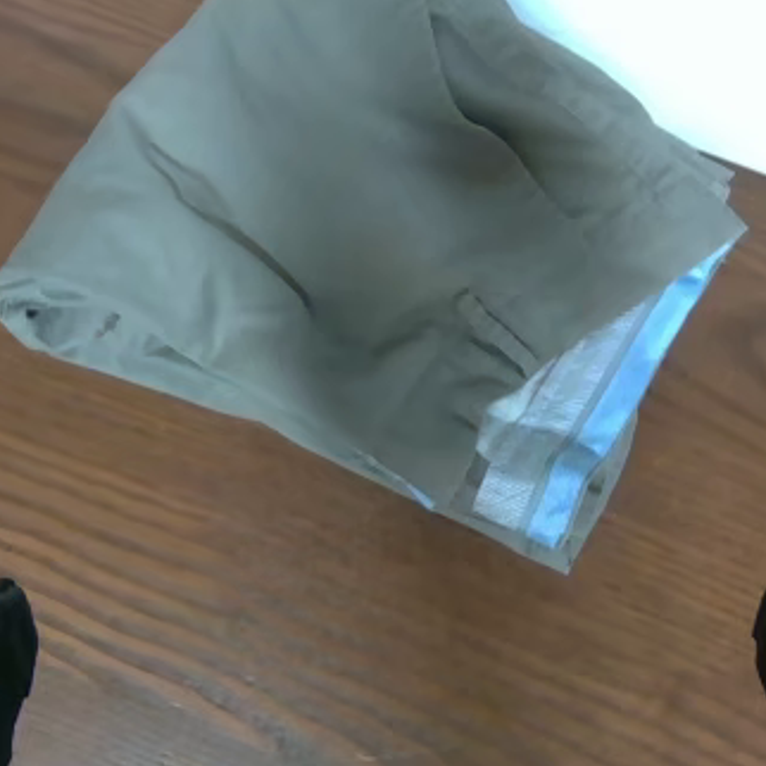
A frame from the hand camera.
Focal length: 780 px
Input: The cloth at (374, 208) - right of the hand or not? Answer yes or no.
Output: no
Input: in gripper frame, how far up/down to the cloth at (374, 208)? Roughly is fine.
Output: 1 in down
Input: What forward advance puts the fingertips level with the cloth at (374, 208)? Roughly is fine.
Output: around 11 in
